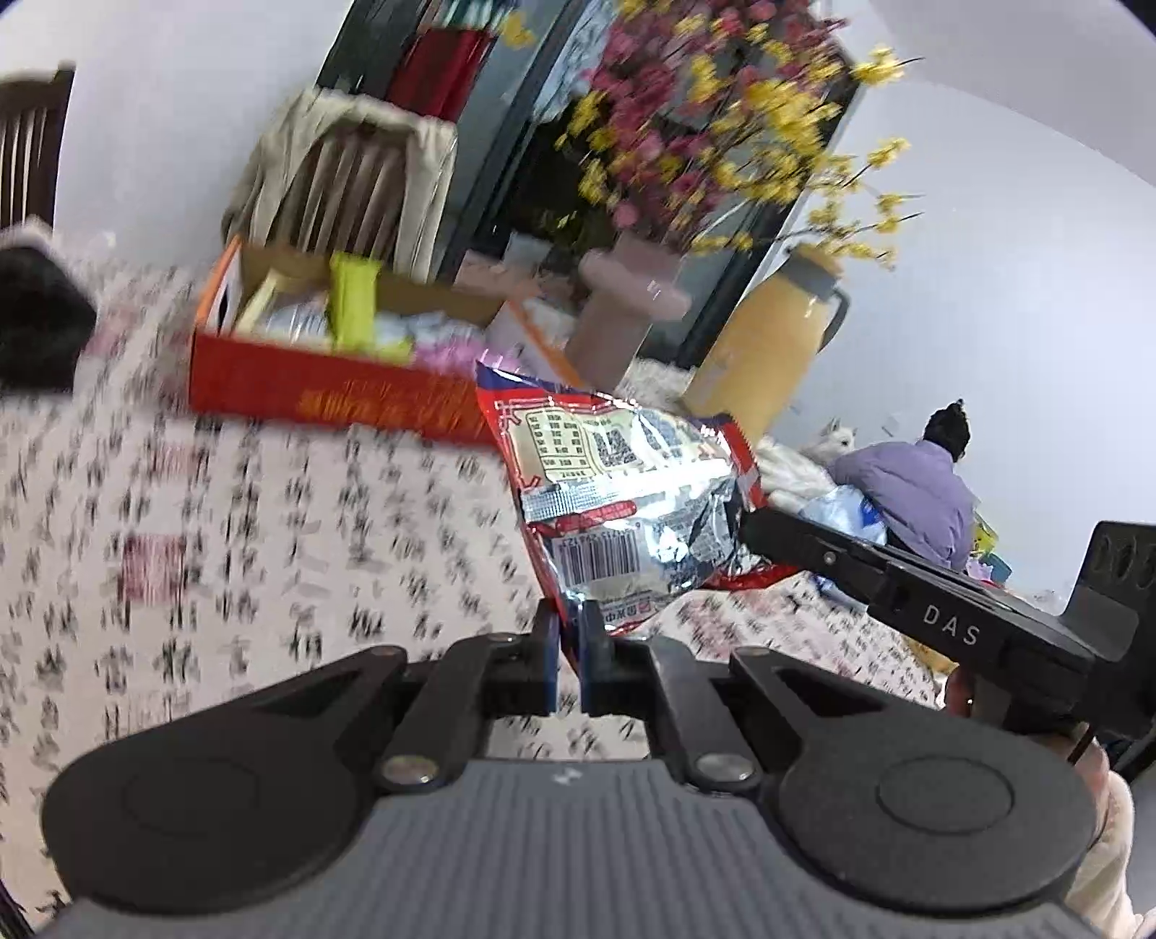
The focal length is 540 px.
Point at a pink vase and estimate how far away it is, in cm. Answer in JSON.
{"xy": [632, 278], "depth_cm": 60.2}
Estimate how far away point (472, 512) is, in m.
0.38
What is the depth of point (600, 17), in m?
1.76
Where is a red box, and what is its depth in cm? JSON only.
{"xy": [246, 376], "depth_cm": 31.6}
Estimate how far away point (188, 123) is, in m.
1.05
